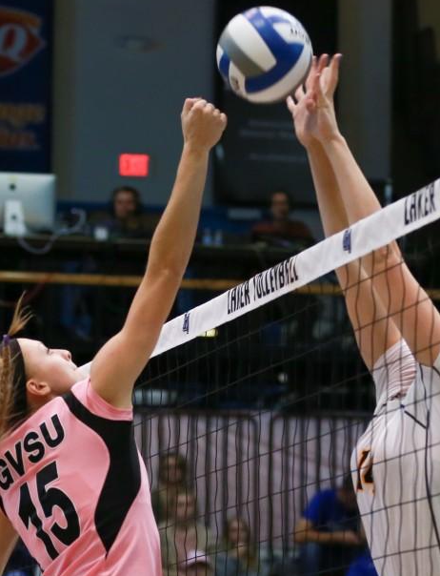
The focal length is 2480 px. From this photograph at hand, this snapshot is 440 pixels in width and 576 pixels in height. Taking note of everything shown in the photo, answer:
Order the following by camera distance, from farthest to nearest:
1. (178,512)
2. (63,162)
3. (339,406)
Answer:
(63,162) > (339,406) > (178,512)

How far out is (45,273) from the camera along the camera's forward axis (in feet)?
64.9

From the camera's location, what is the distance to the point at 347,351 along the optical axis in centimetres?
1876

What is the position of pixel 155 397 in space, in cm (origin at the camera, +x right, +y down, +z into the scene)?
(-49, 84, 1904)

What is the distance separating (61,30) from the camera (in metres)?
28.0

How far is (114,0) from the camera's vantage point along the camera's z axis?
28086 millimetres

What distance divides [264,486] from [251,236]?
4.25 m

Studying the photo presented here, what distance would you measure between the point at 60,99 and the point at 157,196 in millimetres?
1678

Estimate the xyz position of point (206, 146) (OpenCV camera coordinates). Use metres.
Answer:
(-0.03, -0.33, 5.89)

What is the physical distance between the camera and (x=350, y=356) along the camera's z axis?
19.0 m

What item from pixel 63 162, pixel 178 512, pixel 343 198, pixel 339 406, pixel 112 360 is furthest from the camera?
pixel 63 162

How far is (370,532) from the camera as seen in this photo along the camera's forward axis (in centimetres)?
637

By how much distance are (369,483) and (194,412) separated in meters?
3.12

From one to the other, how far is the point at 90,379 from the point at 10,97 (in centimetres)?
2181

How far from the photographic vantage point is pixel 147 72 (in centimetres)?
2806

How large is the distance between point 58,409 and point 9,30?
21852mm

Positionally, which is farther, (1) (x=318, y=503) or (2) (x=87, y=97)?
(2) (x=87, y=97)

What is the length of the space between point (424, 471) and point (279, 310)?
1285 centimetres

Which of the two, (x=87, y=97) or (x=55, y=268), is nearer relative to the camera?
(x=55, y=268)

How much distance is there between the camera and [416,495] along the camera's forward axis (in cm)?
614

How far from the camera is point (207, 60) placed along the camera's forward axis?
28141 millimetres

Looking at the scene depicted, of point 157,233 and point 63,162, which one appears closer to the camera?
point 157,233

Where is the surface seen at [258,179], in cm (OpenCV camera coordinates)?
(43, -120, 2758)
